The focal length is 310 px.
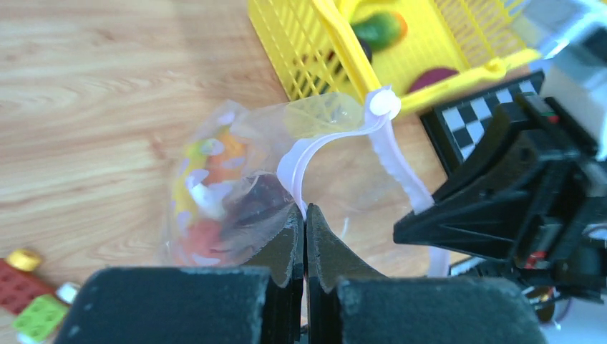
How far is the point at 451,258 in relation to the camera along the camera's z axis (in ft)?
1.685

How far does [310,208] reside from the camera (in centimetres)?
13.4

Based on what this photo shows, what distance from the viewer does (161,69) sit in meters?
0.444

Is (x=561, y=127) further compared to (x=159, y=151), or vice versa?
(x=159, y=151)

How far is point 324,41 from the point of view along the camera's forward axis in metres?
0.292

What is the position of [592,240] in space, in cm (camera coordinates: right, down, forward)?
(39.0, 9.0, 42.2)

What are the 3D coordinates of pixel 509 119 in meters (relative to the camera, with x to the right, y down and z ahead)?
(0.112, -0.031, 0.172)

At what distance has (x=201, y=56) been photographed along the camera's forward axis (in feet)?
1.527

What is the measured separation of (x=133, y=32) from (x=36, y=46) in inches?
4.62

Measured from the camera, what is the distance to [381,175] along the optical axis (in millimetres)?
509

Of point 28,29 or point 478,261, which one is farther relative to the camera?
point 478,261

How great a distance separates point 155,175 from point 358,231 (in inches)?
11.80

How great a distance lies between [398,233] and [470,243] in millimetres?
49

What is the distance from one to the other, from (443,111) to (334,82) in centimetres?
30.2

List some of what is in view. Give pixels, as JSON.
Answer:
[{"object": "pink zipper", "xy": [315, 146]}]

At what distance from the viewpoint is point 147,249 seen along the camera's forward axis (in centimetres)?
38.6

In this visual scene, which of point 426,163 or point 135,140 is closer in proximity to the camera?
point 135,140

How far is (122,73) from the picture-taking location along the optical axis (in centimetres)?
42.6
